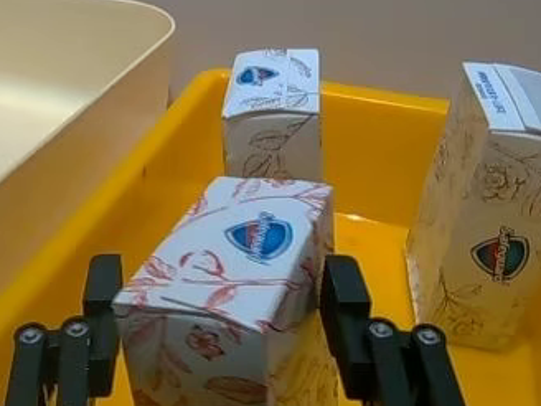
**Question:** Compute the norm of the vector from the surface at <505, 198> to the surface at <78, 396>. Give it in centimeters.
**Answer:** 16.5

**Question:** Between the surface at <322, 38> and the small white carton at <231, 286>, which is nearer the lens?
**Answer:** small white carton at <231, 286>

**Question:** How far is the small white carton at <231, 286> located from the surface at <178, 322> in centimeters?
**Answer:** 1.5

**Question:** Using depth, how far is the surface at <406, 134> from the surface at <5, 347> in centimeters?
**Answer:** 21.3

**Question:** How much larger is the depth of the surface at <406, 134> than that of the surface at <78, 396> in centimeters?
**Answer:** 18.6

